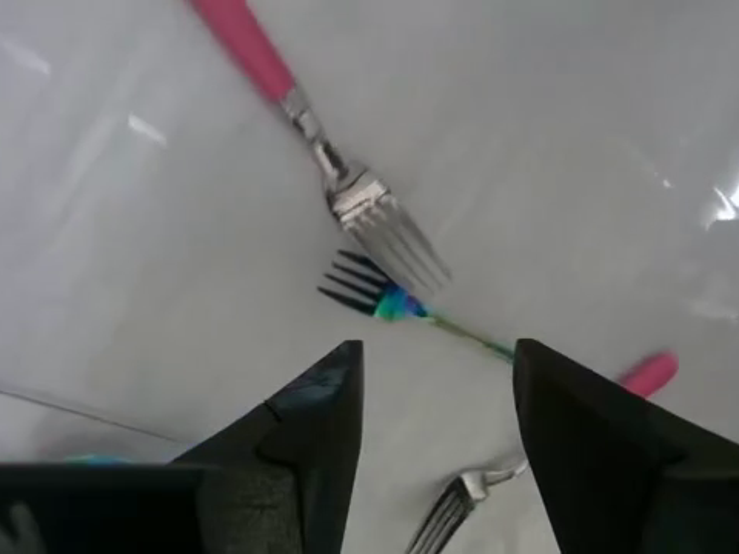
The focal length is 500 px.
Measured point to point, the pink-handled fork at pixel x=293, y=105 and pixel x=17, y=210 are 10 cm apart.
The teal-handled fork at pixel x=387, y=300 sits 23 cm from the camera.
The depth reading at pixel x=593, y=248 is 26 cm.
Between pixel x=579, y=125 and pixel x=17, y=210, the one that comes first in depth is pixel x=17, y=210.
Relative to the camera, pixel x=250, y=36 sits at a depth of 18 cm.
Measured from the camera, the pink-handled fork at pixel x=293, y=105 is 19 cm away.
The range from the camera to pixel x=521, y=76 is 22 cm.
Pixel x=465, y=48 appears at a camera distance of 21 cm.
